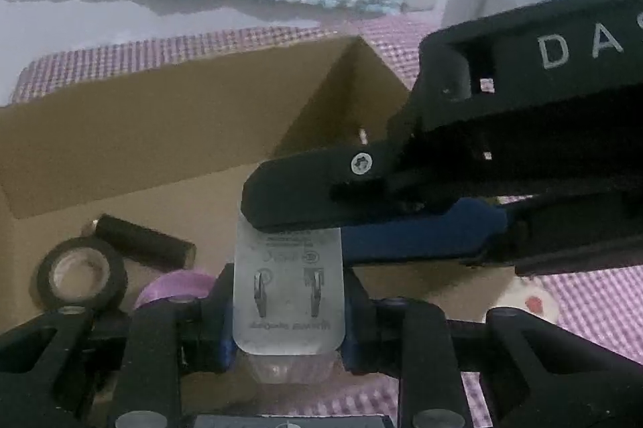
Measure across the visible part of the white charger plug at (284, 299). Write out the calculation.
Physical size ~ 2.7 cm
Opposite edges: (233, 299), (344, 299)
Size in the image = 344 - 233 = 111 px
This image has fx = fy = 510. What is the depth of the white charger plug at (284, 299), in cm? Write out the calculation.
Depth = focal length * physical size / size in the image = 510 * 2.7 / 111 = 12.4 cm
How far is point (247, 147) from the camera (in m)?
0.408
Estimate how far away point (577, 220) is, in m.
0.139
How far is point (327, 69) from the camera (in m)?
0.381
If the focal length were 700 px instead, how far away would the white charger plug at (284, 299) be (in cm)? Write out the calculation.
Depth = focal length * physical size / size in the image = 700 * 2.7 / 111 = 17.0 cm
